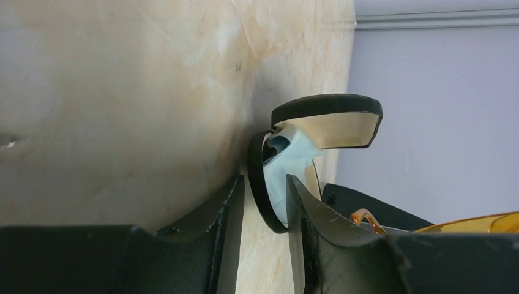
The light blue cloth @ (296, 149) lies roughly twenty-seven millimetres from the fingertips.
